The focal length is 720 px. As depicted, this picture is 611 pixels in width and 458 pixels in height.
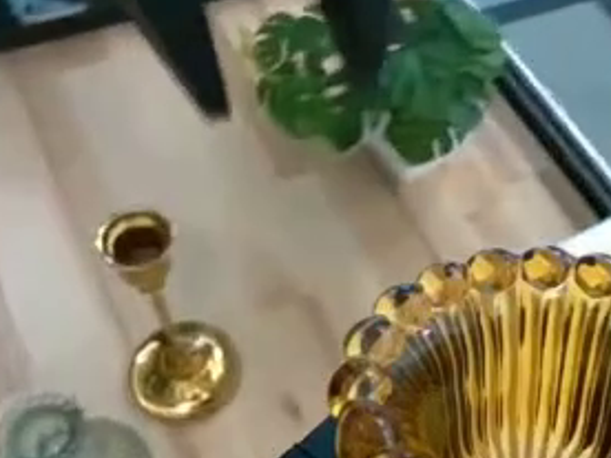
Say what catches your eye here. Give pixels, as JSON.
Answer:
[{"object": "amber glass holder", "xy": [541, 394]}]

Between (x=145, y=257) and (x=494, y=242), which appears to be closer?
(x=145, y=257)

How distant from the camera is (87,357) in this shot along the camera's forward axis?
48.2cm

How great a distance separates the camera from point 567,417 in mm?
86

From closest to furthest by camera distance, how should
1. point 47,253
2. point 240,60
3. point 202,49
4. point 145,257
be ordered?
1. point 202,49
2. point 145,257
3. point 47,253
4. point 240,60

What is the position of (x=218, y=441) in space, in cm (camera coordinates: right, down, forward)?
(-5.1, 12.9, 44.9)

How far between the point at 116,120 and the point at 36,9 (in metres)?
0.113

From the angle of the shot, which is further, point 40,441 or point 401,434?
point 40,441

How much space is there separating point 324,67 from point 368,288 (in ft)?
0.502

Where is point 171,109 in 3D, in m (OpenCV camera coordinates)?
(-0.099, -0.092, 0.595)

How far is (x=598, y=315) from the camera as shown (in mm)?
80

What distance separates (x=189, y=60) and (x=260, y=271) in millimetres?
400

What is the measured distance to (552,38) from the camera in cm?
187.5

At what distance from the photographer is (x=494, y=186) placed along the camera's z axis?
556 mm

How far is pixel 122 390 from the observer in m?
0.469

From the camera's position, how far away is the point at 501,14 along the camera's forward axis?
1918 mm

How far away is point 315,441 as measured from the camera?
7.6cm
